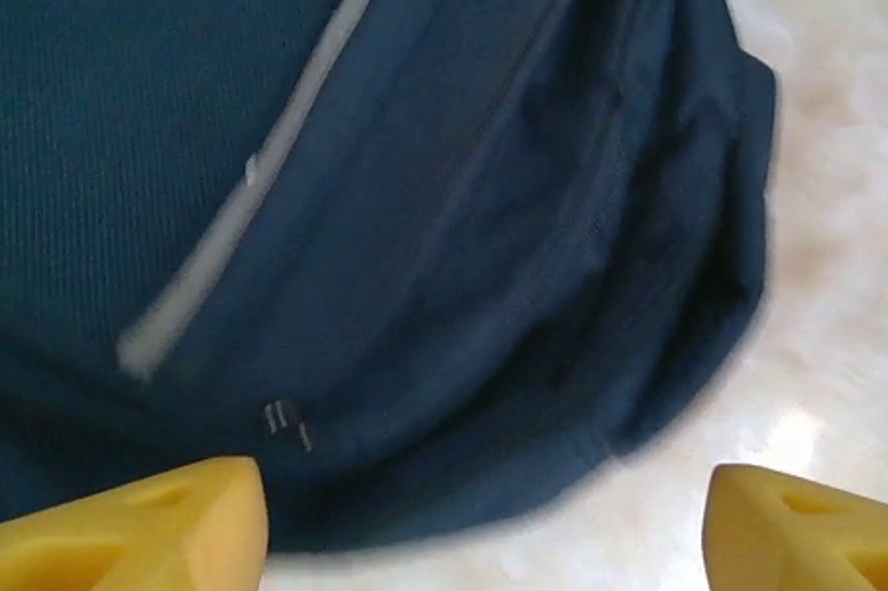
how far forward along the gripper's axis is the backpack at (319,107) relative to the finger tips
A rough figure will do.
approx. 0.13 m
Left of the end effector or right of it, where's the backpack?
left
